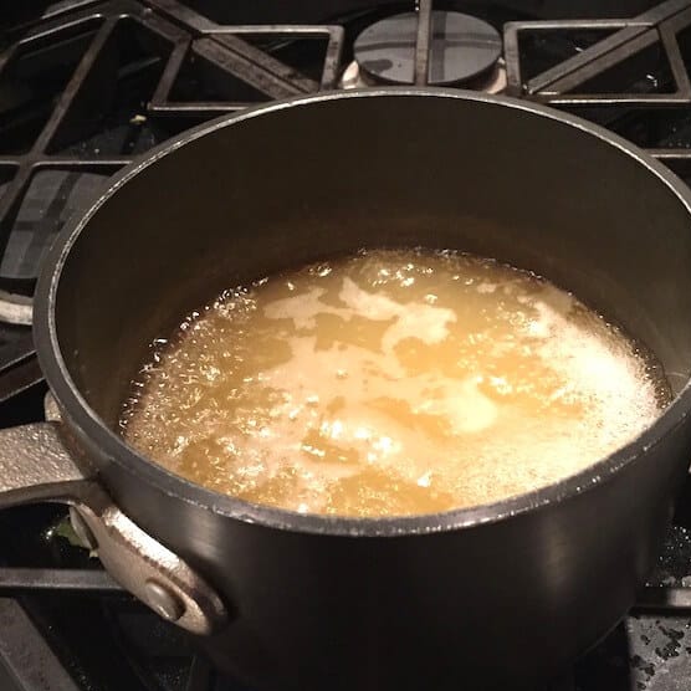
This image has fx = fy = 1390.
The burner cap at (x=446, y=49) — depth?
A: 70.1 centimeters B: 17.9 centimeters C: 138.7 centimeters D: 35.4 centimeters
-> A
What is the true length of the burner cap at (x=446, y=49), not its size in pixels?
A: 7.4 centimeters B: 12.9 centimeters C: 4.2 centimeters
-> A
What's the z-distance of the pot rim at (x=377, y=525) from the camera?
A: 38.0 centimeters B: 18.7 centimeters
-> A
